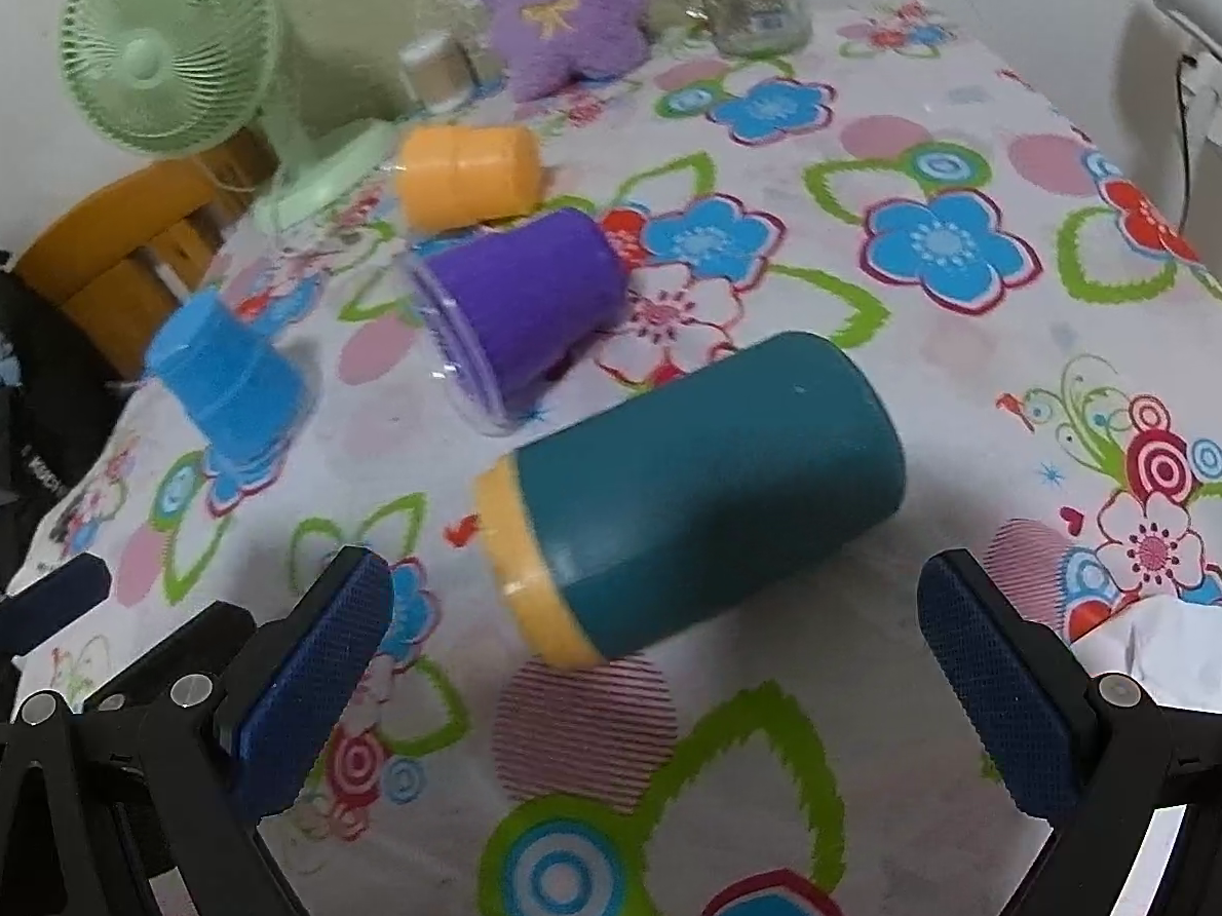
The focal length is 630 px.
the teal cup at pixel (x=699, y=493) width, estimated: 61 mm
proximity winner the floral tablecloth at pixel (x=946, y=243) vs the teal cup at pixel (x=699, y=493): the teal cup
